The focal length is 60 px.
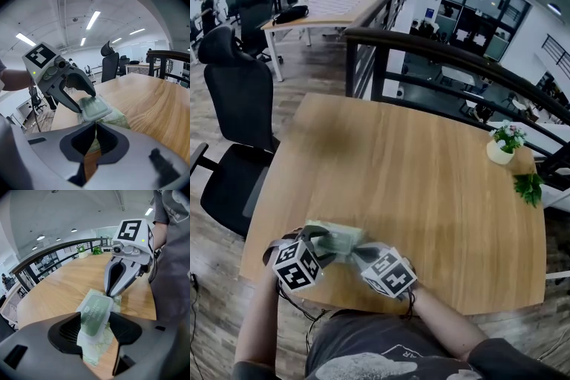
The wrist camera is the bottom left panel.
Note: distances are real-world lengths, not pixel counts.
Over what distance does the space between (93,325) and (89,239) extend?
59.97 inches

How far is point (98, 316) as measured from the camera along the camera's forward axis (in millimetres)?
100

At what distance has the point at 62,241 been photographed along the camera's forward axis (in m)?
4.642

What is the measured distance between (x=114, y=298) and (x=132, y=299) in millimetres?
106

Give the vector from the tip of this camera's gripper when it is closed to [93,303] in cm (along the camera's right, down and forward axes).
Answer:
(-1.0, -1.1, 1.3)

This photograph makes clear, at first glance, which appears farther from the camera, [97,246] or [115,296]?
[97,246]

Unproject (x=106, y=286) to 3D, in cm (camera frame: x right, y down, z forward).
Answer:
(3.1, 0.5, 14.9)

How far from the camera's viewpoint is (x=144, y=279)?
249mm

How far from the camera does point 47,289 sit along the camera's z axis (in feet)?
0.990

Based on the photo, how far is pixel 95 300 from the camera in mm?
128

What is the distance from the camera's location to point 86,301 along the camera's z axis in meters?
0.132

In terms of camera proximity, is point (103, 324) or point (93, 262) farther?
point (93, 262)

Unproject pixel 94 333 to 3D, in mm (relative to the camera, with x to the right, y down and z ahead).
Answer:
(-1, 86, 80)

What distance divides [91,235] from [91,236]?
0.508 ft

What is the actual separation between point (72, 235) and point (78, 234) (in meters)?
0.587

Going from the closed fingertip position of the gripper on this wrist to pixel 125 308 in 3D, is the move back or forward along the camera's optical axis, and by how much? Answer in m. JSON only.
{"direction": "forward", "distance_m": 0.055}

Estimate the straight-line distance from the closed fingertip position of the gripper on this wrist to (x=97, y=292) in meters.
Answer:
0.057

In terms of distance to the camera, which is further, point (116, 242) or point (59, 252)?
point (59, 252)

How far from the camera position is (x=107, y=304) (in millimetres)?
116

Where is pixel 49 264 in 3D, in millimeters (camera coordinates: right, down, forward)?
(-5321, -2444, 5354)

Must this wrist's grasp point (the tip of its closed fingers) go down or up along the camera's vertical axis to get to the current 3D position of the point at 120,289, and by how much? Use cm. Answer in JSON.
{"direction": "up", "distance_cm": 4.3}

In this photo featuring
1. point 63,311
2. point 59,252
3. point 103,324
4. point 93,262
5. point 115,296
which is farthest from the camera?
point 59,252

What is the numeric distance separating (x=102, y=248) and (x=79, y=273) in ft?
5.026

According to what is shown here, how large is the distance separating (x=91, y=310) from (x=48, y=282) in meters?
0.452

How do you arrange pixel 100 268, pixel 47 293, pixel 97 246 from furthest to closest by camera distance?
pixel 97 246
pixel 100 268
pixel 47 293

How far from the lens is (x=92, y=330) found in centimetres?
8.7

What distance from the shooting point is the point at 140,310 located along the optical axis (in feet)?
0.480
